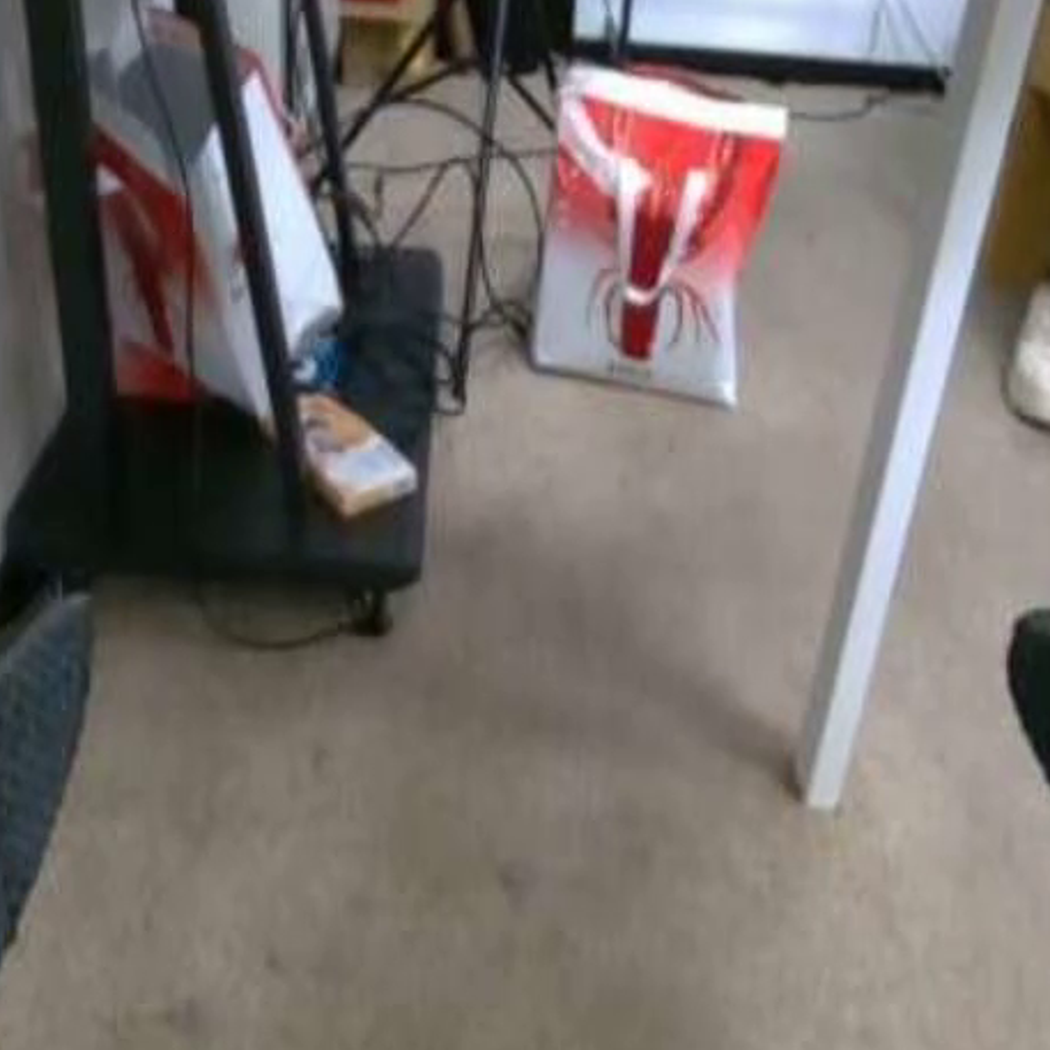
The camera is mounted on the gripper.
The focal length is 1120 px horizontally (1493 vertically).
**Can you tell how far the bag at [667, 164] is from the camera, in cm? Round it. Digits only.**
147

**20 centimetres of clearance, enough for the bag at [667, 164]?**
no

